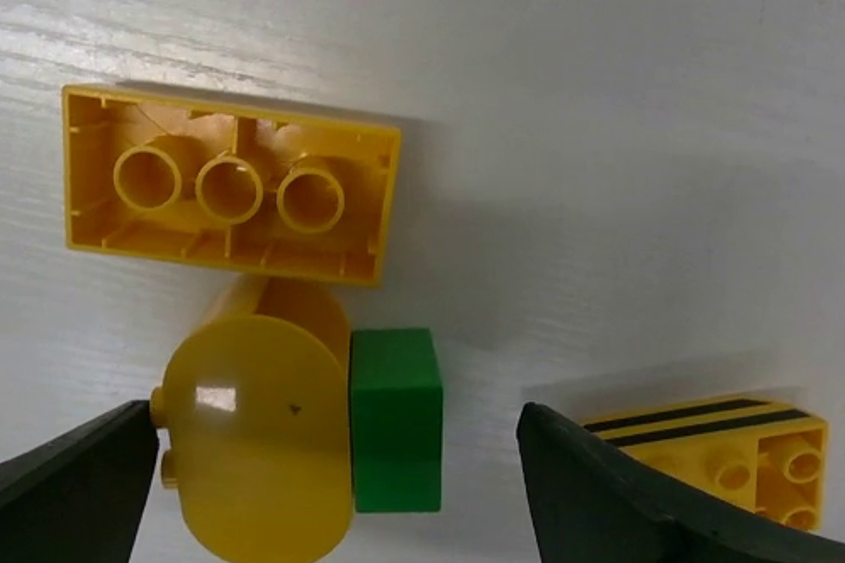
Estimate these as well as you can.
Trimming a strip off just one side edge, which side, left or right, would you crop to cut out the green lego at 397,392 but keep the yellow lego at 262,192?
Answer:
right
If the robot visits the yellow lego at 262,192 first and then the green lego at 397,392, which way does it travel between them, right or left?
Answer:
right
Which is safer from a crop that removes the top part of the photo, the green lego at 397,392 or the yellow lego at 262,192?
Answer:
the green lego
